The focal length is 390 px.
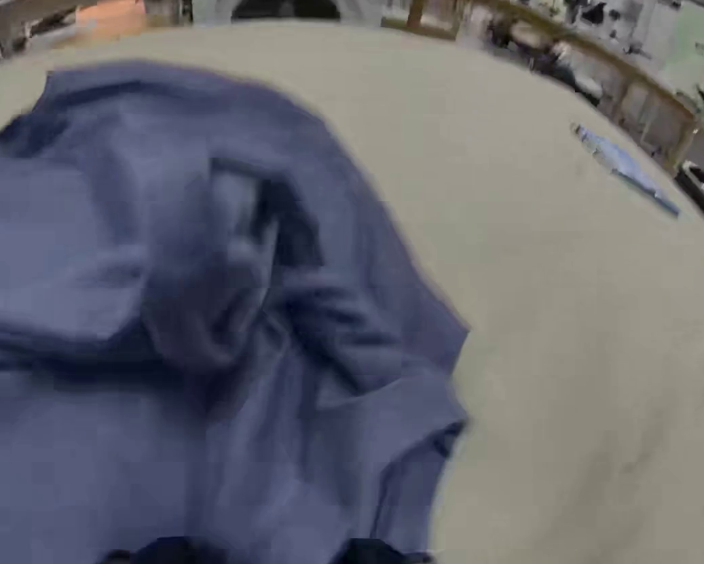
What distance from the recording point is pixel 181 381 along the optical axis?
19.2 cm

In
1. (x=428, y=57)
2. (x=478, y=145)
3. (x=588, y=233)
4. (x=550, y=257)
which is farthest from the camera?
(x=428, y=57)

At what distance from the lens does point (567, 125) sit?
0.497 meters

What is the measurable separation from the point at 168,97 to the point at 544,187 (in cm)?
28.1

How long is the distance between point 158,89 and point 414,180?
0.172 m

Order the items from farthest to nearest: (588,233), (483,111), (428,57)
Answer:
(428,57)
(483,111)
(588,233)

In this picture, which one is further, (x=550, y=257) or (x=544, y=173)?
(x=544, y=173)

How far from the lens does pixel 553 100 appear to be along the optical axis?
604mm

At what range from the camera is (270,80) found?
13.47 inches

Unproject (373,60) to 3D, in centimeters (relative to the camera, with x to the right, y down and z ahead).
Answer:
(4.1, -29.3, 46.9)

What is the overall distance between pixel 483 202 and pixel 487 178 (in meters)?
0.039

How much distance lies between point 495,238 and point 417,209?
0.048 metres

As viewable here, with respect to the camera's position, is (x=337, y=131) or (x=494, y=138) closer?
(x=337, y=131)

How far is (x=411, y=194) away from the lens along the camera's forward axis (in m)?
0.230

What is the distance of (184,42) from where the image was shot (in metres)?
0.453

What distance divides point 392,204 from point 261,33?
0.477 meters

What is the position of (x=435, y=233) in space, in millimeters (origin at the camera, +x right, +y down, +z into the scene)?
(45, -27, 209)

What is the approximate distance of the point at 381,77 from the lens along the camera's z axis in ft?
1.342

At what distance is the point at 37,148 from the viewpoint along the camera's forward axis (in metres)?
0.189

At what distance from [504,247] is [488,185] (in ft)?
0.229

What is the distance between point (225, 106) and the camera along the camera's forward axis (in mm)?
225

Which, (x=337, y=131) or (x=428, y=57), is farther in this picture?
(x=428, y=57)

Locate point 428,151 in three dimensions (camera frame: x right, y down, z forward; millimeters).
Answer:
(58, -98, 282)
